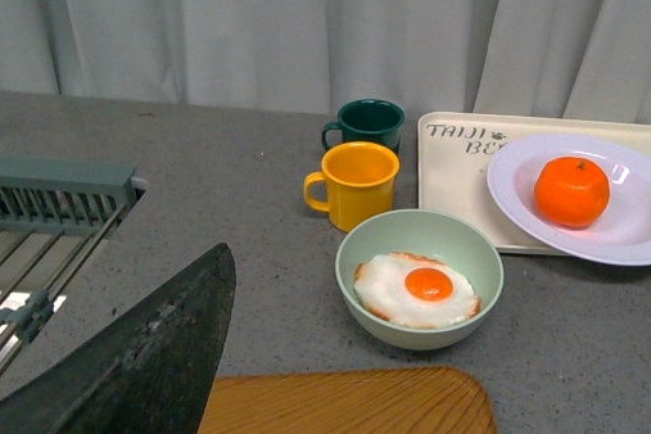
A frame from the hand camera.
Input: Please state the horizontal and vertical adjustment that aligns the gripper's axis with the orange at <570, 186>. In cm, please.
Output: 16.3 right / 20.2 down
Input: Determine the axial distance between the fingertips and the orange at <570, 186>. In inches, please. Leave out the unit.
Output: 13.9
